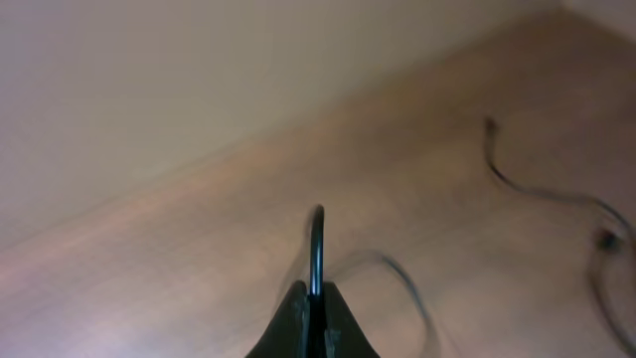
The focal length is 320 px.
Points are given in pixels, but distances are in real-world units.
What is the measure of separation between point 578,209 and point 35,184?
60.2 cm

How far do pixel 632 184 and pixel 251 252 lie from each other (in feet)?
1.438

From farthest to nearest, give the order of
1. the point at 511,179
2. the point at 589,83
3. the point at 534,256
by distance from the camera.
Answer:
the point at 589,83 > the point at 511,179 > the point at 534,256

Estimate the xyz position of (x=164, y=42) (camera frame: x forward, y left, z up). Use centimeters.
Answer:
(30.7, 14.4, 13.0)

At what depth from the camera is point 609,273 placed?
31.3 centimetres

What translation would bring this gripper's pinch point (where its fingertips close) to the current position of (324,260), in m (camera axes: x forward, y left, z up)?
(0.274, -0.011, -0.059)

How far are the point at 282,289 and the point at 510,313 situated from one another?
0.742 feet

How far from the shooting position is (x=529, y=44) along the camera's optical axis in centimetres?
50.7

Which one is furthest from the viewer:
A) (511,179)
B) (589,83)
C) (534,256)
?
(589,83)

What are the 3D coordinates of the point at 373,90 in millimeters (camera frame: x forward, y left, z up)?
(486, -88, 131)

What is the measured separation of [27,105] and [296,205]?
284mm

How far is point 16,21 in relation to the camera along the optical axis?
0.817 feet

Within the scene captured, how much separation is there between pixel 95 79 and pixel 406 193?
35.0 centimetres

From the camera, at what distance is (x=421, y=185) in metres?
0.395

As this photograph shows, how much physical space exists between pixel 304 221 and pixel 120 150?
22.9 centimetres

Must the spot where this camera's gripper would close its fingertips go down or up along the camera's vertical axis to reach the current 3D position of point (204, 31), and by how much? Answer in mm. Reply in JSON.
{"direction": "up", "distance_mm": 179}

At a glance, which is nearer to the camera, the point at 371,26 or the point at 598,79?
the point at 371,26

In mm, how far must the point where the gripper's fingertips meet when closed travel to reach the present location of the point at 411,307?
263

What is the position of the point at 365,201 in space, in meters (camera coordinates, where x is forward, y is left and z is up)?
(0.393, -0.061, -0.029)

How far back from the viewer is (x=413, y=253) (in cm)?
35.0

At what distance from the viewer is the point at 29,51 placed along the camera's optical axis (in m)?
0.266

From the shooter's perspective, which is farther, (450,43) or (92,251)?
(450,43)

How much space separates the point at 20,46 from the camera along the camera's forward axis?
0.260 metres

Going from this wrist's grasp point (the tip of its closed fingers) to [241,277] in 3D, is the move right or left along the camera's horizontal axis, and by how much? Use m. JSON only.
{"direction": "left", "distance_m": 0.082}

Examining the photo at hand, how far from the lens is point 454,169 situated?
401 millimetres

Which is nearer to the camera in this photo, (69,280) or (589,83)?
(69,280)

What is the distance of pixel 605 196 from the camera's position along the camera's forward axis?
35.6 centimetres
